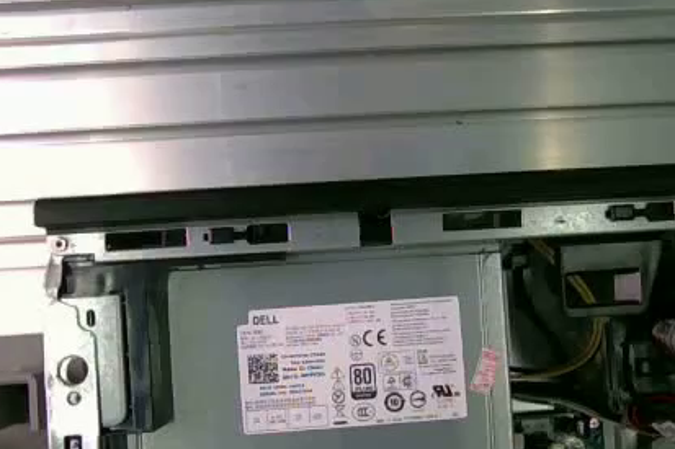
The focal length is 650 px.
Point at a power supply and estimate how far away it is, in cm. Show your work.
Position in the image: (321, 379)
Edge pixels: (172, 377), (506, 355)
Size in pixels = √((506 - 172)² + (377 - 355)²) = 335 px
Real size ≈ 11.6 cm
Depth = focal length × real size / size in pixels = 650 × 11.6 / 335 = 22.5 cm
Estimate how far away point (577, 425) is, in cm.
36.6
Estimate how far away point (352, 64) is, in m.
0.39
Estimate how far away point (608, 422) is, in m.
0.37
